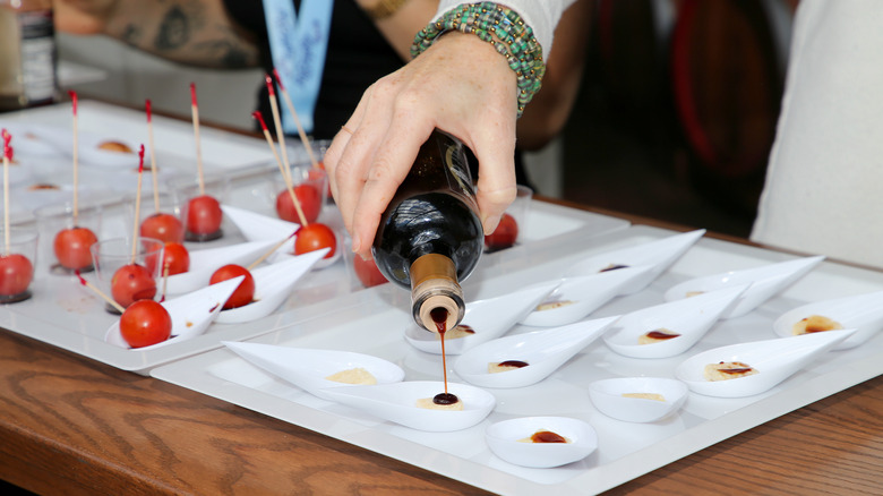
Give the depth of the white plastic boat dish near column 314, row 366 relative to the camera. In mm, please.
823 mm.

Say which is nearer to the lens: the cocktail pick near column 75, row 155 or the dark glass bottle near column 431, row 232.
The dark glass bottle.

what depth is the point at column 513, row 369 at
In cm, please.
80.8 cm.

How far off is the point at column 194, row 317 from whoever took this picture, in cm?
89.4 cm.

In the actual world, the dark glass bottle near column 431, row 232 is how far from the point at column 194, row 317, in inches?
7.2 in.

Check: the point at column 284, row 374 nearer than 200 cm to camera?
Yes.

